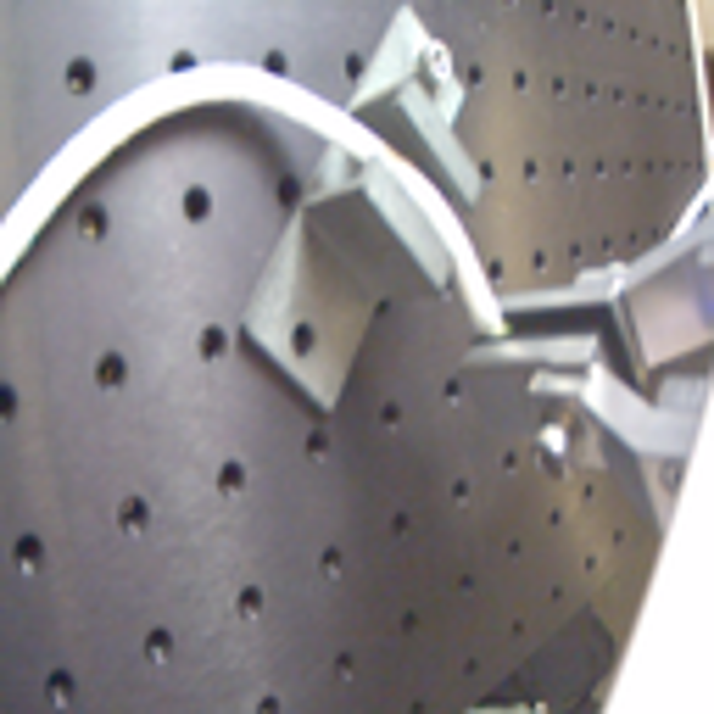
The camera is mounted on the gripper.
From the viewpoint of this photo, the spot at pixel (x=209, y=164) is 134 mm away.
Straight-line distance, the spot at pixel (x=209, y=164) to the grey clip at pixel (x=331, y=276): 39 mm.
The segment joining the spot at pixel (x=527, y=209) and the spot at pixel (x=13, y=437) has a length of 172 mm.
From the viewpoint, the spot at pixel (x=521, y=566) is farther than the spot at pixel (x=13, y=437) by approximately 99 mm.
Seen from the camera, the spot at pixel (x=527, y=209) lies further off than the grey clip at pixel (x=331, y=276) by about 51 mm.
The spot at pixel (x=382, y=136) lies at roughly 148 mm from the camera.
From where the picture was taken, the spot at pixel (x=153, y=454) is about 128 mm away.
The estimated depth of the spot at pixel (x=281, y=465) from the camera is 149 mm.
